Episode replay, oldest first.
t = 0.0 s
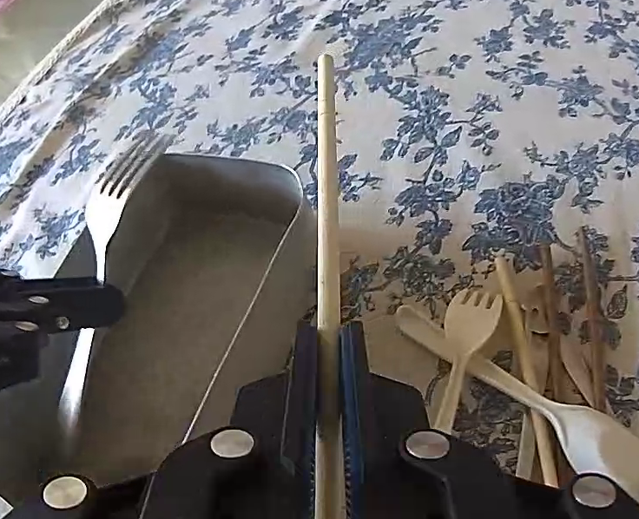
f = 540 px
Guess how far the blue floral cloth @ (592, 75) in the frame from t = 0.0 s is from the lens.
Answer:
12.9 inches
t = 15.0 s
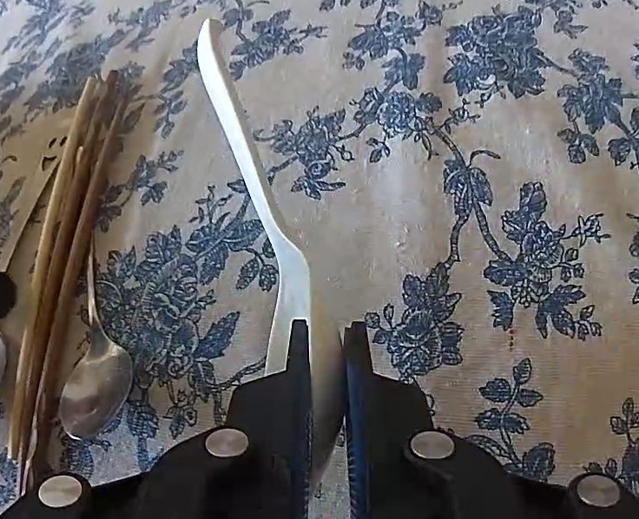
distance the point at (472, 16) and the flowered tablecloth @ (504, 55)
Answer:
1.3 inches
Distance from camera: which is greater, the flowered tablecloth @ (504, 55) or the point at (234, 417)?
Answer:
The flowered tablecloth @ (504, 55)
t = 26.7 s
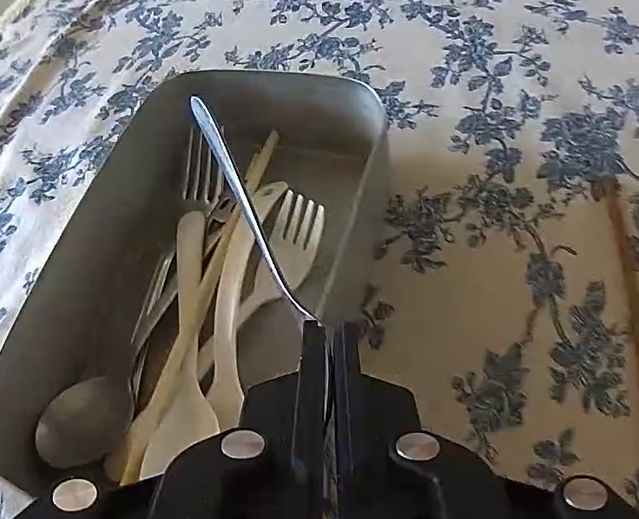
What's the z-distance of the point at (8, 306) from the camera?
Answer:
10.4 inches
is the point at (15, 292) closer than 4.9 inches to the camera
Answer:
No
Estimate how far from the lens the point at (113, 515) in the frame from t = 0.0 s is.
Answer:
2.8 inches
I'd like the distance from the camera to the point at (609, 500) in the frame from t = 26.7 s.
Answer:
2.6 inches
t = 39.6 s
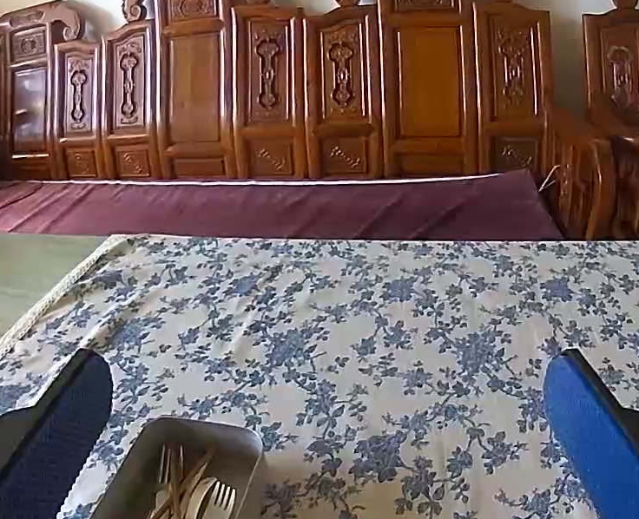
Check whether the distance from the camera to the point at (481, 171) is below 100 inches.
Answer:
Yes
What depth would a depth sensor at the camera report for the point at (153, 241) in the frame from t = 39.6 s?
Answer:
37.8 inches
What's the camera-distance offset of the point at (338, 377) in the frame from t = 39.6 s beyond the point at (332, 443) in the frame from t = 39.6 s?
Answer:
3.5 inches
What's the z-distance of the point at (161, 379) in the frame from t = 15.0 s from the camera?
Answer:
6.7 inches
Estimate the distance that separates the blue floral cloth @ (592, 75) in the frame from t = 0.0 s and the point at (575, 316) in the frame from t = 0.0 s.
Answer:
7.6 inches
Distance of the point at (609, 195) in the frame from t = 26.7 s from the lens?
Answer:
9.3 inches
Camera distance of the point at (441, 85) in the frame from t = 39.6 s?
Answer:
54.8 inches
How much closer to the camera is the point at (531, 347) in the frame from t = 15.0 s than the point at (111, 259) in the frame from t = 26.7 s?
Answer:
3.4 inches
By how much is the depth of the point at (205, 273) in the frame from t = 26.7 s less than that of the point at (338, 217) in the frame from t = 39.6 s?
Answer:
40.8 inches
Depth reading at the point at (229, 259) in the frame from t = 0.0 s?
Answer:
12.1 inches
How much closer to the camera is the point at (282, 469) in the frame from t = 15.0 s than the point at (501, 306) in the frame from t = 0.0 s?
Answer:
6.6 inches
